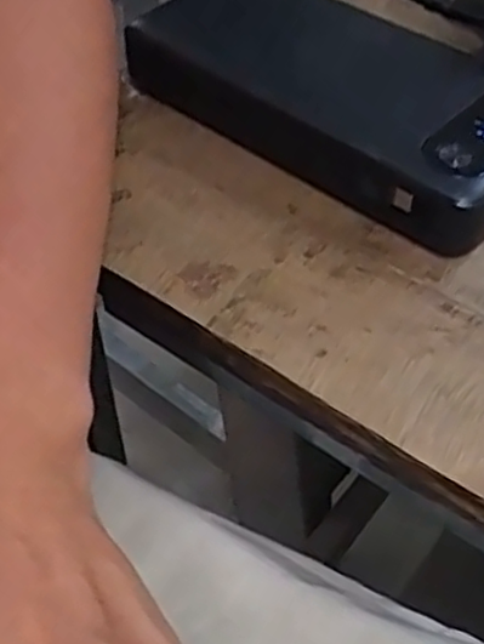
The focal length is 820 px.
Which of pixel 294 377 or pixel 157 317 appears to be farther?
pixel 157 317

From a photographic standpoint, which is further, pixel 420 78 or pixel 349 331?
pixel 420 78

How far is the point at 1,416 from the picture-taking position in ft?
0.60

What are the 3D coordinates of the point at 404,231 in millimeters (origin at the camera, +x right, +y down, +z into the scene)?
(51, -29, 260)

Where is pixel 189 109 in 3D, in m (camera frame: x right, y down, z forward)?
(-0.019, -0.079, 0.304)

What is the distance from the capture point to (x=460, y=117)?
25.8cm

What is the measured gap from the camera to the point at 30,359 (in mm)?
195

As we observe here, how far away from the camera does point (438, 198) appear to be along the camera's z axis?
0.24 metres

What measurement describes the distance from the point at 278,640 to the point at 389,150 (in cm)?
14.8

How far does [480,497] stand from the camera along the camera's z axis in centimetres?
20.2

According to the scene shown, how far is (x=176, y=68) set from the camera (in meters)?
0.30

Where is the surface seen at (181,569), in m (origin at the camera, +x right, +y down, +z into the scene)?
(-0.016, 0.066, 0.220)

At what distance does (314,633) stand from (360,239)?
12.0cm

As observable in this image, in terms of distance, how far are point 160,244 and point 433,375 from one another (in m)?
0.10

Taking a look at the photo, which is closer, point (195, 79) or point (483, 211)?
point (483, 211)

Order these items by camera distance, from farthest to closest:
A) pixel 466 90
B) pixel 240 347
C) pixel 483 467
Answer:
1. pixel 466 90
2. pixel 240 347
3. pixel 483 467

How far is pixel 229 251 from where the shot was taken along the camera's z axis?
0.26m

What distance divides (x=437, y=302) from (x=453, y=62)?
0.310ft

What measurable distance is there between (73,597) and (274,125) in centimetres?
17.1

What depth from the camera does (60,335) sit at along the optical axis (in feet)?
0.67

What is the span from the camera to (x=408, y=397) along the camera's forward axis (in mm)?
223

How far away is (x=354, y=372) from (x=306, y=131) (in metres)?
0.08

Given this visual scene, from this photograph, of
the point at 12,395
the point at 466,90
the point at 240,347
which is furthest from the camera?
the point at 466,90
